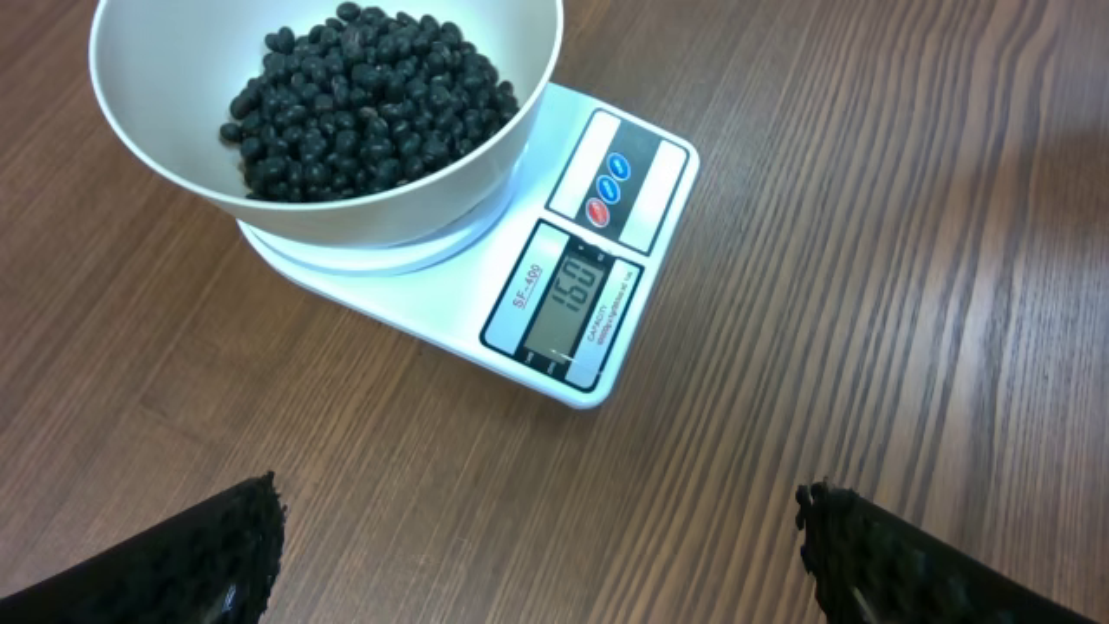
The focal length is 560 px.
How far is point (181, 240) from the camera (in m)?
0.282
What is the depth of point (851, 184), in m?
0.310
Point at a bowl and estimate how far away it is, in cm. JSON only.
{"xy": [175, 49], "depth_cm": 22.9}
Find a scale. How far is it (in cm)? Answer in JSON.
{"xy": [522, 288], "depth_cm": 25.7}
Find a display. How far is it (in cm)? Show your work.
Location: (579, 278)
Edges: (544, 356), (586, 260)
Span in the image = √((586 - 544)² + (356 - 260)²) = 105 px
Physical span ≈ 5.1 cm
Distance = focal length × physical span / span in the image = 560 × 5.1 / 105 = 27.2 cm
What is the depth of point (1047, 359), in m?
0.280
